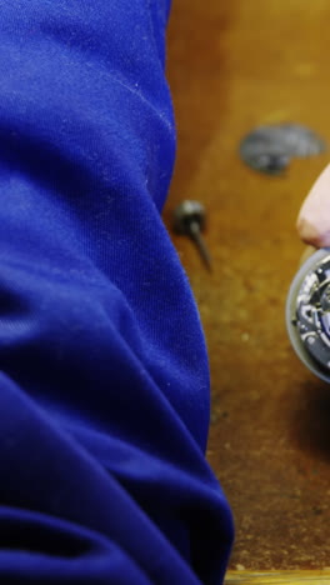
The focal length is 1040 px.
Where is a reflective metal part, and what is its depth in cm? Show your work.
Position in the image: (279, 146)
Endpoints: (240, 154), (321, 139)
Apparent size = sqrt((321 - 240)^2 + (154 - 139)^2) = 82 px
Actual size ≈ 2.5 cm
Distance = focal length * actual size / apparent size = 1040 * 2.5 / 82 = 31.7 cm
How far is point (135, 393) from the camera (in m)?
0.190
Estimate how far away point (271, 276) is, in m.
0.284
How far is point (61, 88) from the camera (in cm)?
20.6
